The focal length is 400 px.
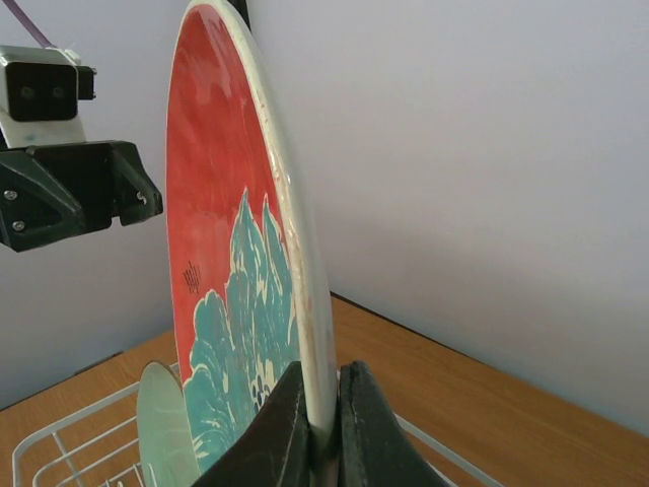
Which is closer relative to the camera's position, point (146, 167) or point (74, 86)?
point (74, 86)

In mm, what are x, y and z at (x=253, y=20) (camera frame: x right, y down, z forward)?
(-139, -431, 769)

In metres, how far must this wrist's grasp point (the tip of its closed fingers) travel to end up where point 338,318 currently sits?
0.663

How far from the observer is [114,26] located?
2.158ft

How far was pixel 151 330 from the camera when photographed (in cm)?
81.6

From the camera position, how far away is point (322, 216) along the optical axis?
31.43 inches

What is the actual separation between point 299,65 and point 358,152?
0.649 feet

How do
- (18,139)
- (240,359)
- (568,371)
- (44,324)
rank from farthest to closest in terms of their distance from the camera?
1. (44,324)
2. (568,371)
3. (18,139)
4. (240,359)

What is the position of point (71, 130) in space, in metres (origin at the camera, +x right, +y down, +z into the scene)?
(-0.186, -0.082, 0.289)

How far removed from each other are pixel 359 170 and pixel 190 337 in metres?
0.489

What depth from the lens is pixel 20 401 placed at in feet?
2.153

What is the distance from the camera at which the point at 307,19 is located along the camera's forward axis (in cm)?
65.4

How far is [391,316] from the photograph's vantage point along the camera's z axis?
2.420ft

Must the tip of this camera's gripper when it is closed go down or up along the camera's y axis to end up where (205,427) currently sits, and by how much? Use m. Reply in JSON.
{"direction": "down", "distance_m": 0.068}

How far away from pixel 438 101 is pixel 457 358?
1.238ft

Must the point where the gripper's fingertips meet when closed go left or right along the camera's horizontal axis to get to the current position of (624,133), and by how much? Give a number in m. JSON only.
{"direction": "right", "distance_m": 0.289}

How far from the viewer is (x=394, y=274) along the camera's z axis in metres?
0.693

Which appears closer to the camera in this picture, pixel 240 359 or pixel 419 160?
pixel 240 359

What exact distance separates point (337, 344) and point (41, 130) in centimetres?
52.3

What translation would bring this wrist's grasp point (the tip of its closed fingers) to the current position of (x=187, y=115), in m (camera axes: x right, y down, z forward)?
(-0.069, -0.095, 0.098)

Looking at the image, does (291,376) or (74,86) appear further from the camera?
(74,86)

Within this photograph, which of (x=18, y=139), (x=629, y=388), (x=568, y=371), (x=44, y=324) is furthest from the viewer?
(x=44, y=324)

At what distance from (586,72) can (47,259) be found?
812 mm

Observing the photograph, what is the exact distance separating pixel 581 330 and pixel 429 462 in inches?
9.48

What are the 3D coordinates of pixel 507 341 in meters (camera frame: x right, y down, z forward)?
(0.261, 0.142, 0.561)

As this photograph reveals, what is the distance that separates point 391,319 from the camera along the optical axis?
74.0 cm

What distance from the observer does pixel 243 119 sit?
0.501 ft
